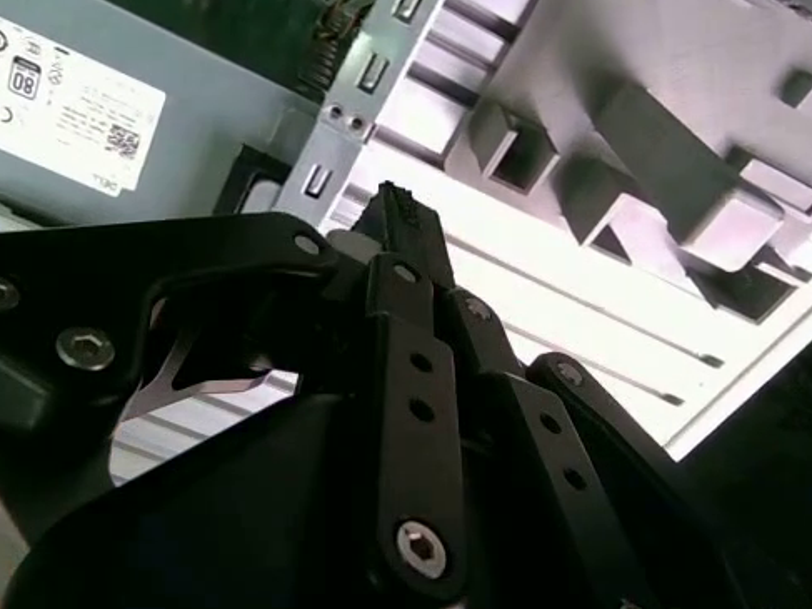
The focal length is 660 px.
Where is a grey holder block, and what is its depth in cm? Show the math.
Position in the image: (721, 219)
Endpoints: (657, 208), (709, 147)
Size in pixels = sqrt((709 - 657)^2 + (208 - 147)^2) = 80 px
True size ≈ 3.1 cm
Depth = focal length * true size / size in pixels = 660 * 3.1 / 80 = 25.6 cm
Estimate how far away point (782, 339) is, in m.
0.44
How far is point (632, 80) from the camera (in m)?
0.34
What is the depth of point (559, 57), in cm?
34.1
